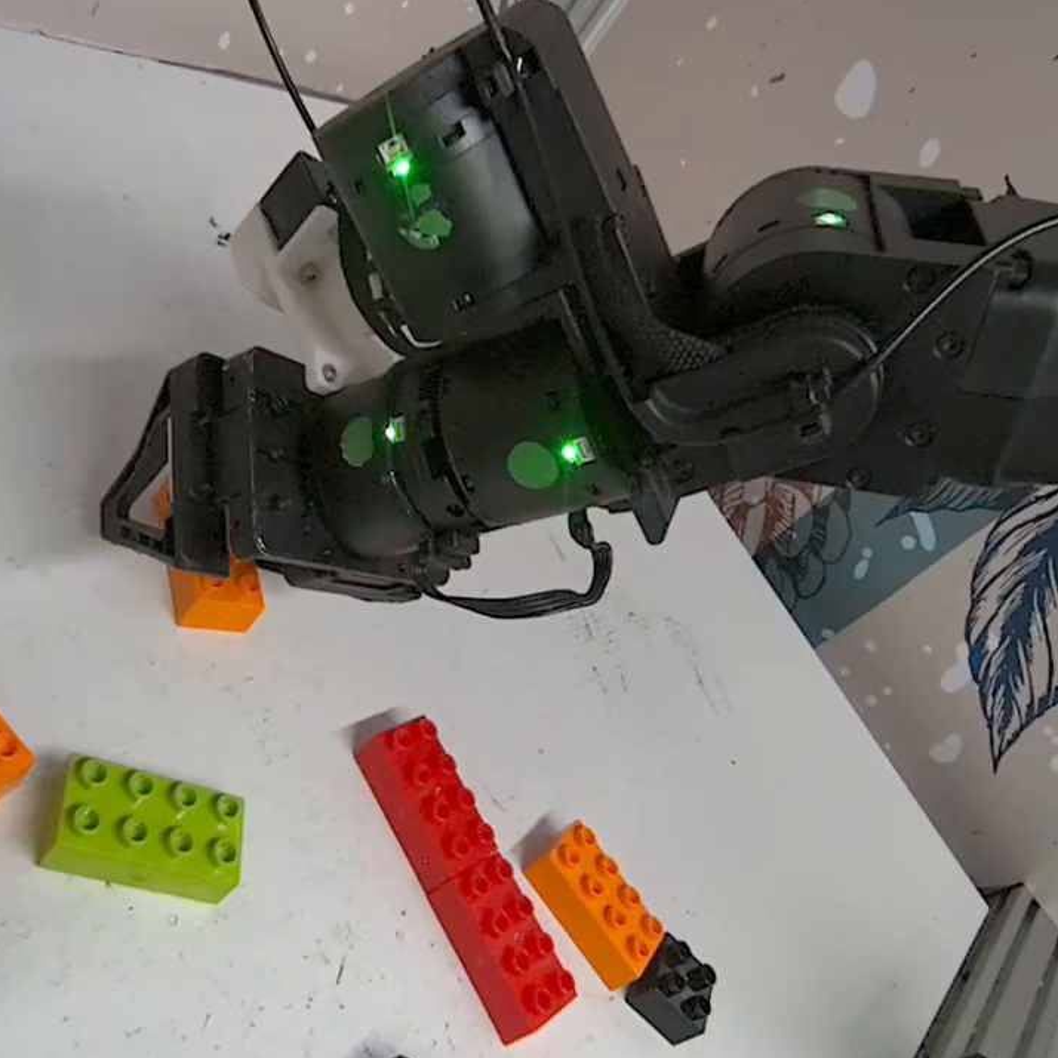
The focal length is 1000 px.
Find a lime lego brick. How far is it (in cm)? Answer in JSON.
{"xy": [141, 829], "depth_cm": 33.3}
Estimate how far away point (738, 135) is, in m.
0.766
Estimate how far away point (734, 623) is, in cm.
69.5
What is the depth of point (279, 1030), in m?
0.349
